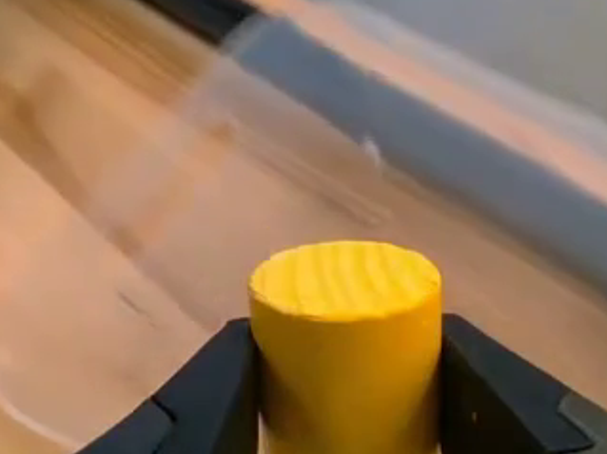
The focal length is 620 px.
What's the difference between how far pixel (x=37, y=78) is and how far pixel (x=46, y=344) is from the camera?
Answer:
Approximately 6 centimetres.
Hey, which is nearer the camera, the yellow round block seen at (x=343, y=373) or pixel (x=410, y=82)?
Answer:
The yellow round block seen at (x=343, y=373).
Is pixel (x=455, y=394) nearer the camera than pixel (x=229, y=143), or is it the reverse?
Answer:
Pixel (x=455, y=394).
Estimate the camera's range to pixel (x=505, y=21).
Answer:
Approximately 131 centimetres.
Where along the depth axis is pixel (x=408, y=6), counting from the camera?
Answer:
Approximately 137 centimetres.
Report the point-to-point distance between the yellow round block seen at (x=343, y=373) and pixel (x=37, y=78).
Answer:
Approximately 28 centimetres.
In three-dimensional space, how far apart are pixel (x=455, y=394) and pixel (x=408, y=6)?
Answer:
Approximately 139 centimetres.
